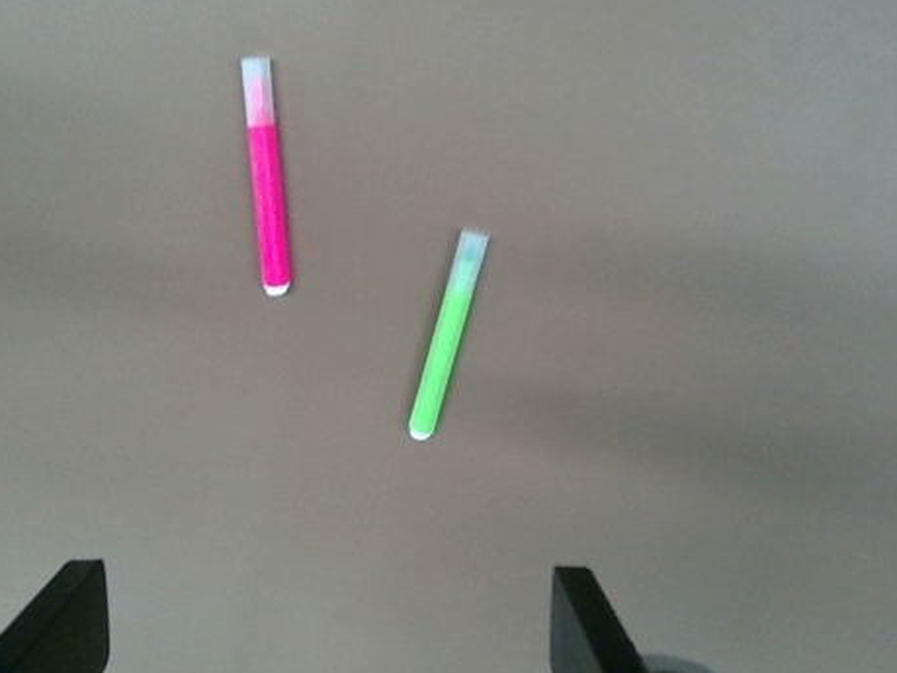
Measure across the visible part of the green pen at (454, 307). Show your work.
Physical span: about 13.5 cm
Edge pixels: (418, 440), (476, 230)
Span in the image = sqrt((476 - 418)^2 + (440 - 230)^2) = 218 px
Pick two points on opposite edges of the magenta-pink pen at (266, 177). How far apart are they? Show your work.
Physical span: about 13.2 cm
Edge pixels: (256, 57), (277, 294)
Span in the image = sqrt((277 - 256)^2 + (294 - 57)^2) = 238 px
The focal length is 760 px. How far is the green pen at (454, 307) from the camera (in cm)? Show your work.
Depth = focal length * physical span / span in the image = 760 * 13.5 / 218 = 47.1 cm
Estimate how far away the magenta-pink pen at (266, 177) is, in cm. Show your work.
Depth = focal length * physical span / span in the image = 760 * 13.2 / 238 = 42.2 cm
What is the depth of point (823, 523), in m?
0.469
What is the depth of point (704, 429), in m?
0.456
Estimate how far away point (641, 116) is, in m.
0.403
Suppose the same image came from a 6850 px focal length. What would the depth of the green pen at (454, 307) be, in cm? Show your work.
Depth = focal length * physical span / span in the image = 6850 * 13.5 / 218 = 424.2 cm
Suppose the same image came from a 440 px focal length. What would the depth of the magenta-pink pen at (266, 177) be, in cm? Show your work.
Depth = focal length * physical span / span in the image = 440 * 13.2 / 238 = 24.4 cm
